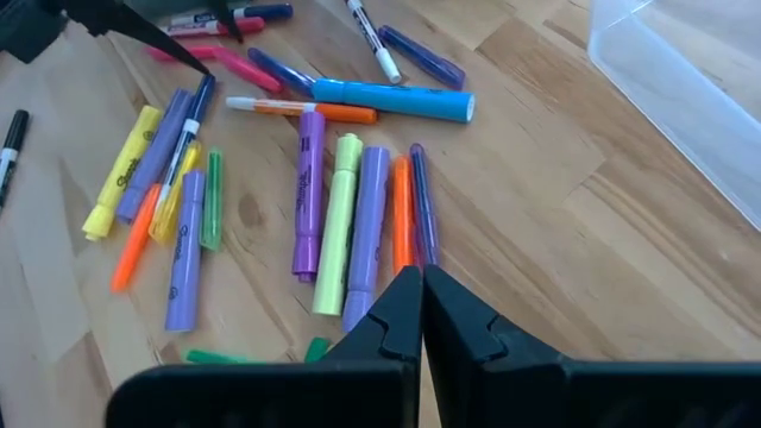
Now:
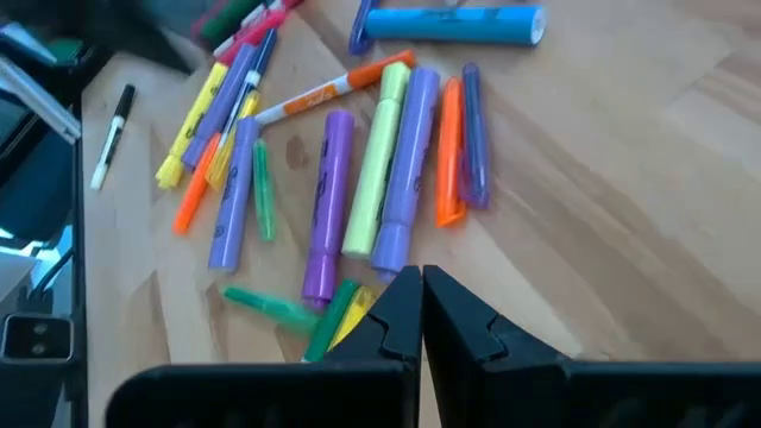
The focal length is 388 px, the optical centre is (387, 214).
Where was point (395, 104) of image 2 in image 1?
[351, 174]
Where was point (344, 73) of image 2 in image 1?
[293, 131]
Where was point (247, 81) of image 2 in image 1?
[186, 130]
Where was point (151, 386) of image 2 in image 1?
on the gripper
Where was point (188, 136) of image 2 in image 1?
[119, 183]
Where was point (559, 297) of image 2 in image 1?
hidden
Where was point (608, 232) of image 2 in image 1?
[530, 296]
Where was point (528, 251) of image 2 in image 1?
hidden
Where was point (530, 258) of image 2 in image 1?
hidden
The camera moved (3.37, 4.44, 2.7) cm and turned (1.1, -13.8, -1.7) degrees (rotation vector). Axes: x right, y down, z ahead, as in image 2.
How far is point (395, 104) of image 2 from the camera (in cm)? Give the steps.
Same point in image 1: (351, 174)
Lens distortion: small
With the camera's turn undone = (351, 174) rotated by (-1.1, 13.8, 1.7) degrees = (446, 182)
Parallax in y = 182 - 104 = 78 px
Pixels from centre = 182 - 214 = -32 px
Depth = (focal length * move down - pixels from centre * move ahead) / parallax = (388 * 4.44 - (-32) * 2.7) / 78 = (1722.72 - (-86.4)) / 78 = 1809.12 / 78 = 23.2 cm
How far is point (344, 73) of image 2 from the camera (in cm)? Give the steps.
Same point in image 1: (293, 131)
Lens distortion: small
With the camera's turn undone = (293, 131) rotated by (-1.1, 13.8, 1.7) degrees = (391, 140)
Parallax in y = 140 - 73 = 67 px
Pixels from centre = 140 - 214 = -74 px
Depth = (focal length * move down - pixels from centre * move ahead) / parallax = (388 * 4.44 - (-74) * 2.7) / 67 = (1722.72 - (-199.8)) / 67 = 1922.52 / 67 = 28.7 cm
